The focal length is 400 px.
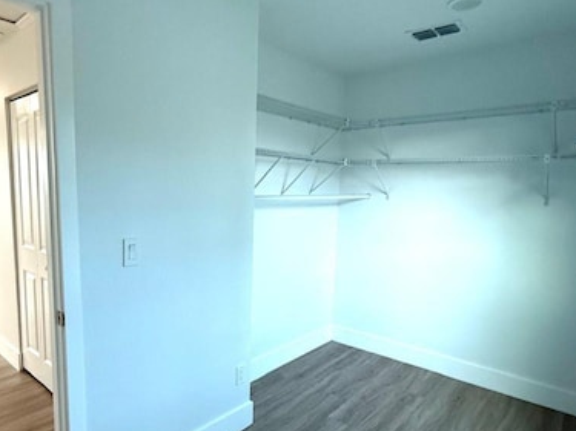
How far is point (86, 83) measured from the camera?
1.54 m

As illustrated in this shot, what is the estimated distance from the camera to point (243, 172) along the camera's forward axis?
2321 mm

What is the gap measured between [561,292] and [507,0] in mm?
1858

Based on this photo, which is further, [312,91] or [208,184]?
[312,91]

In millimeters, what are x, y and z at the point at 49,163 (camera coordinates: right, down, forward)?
(-921, -201, 1450)

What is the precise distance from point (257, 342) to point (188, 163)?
1.68 metres

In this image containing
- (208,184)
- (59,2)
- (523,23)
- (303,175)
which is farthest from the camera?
(303,175)

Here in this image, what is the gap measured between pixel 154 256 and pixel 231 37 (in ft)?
4.04

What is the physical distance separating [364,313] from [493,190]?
1442 millimetres

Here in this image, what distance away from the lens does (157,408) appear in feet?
6.24

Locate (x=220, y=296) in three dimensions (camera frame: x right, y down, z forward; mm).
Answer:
(-400, 468, 2240)

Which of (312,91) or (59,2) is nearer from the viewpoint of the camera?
(59,2)

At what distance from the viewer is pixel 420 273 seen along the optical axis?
3494 mm

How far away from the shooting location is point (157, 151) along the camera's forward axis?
1822mm

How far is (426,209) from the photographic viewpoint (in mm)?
3463

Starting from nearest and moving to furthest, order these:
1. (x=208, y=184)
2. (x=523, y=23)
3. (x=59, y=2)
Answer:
(x=59, y=2) < (x=208, y=184) < (x=523, y=23)

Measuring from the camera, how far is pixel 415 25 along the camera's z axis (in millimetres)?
2714

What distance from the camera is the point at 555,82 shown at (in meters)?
2.97

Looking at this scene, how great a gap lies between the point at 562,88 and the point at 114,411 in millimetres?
3292

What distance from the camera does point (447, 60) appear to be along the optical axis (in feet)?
10.9

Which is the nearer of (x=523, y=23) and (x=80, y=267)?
(x=80, y=267)

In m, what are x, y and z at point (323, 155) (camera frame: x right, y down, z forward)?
(0.27, -0.51, 3.62)

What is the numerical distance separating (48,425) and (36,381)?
0.66 m
